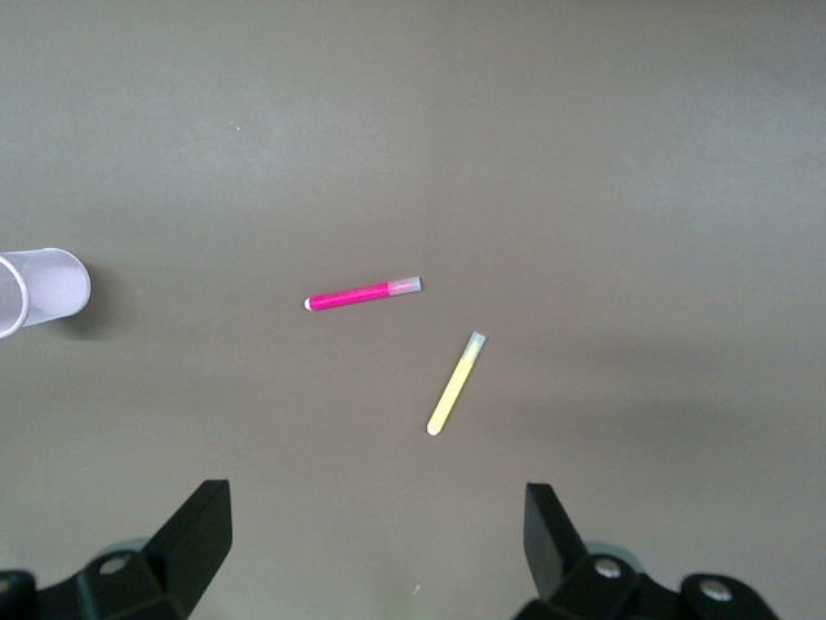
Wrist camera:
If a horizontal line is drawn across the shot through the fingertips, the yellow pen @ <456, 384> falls above it.
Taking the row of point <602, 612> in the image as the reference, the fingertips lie above it.
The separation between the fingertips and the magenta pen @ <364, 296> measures 414 mm.
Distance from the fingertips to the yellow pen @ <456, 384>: 420 mm.
